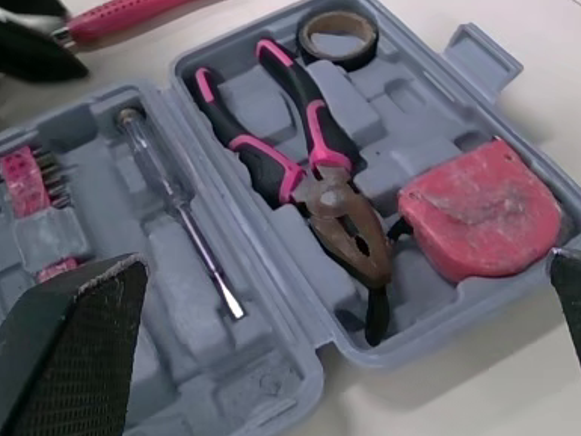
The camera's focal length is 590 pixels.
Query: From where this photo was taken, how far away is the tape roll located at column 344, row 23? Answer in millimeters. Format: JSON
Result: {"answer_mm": 326}
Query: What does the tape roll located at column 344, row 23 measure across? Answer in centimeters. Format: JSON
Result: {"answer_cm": 4.3}
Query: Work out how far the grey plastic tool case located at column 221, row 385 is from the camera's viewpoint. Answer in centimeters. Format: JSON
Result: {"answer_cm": 22.7}
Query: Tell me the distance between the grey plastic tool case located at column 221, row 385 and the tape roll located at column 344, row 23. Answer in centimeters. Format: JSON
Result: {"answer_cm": 20.8}
